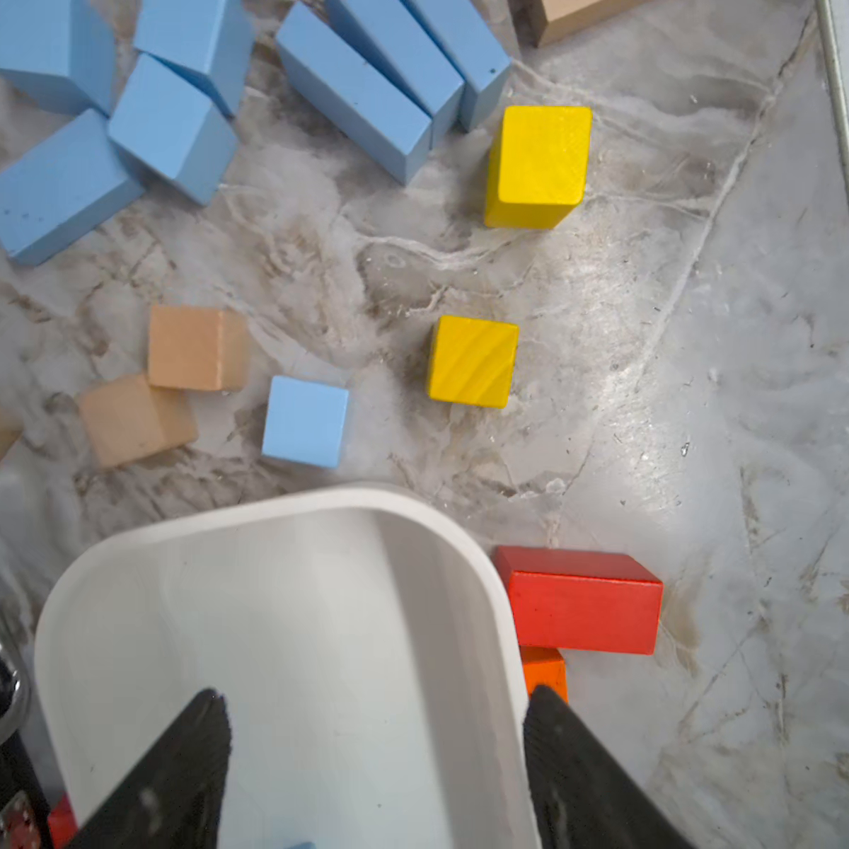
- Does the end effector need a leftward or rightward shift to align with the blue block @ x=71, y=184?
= left
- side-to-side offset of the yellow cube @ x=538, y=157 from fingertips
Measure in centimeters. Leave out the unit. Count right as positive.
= +5.7
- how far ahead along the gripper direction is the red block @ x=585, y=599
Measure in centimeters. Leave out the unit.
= 7.8
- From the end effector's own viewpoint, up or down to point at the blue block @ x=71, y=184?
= up
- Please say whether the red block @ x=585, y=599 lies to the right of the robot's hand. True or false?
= True.
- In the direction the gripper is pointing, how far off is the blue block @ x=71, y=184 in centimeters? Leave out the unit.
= 15.6
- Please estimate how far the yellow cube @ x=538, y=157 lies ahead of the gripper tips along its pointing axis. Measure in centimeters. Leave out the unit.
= 13.0
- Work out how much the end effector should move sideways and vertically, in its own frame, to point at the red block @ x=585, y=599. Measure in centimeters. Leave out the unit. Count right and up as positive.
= [+8.2, -5.0]
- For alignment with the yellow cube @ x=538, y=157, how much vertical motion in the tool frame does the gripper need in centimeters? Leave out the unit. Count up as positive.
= +9.5
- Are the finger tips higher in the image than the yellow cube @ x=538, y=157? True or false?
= False.
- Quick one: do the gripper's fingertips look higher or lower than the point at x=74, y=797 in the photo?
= Higher.
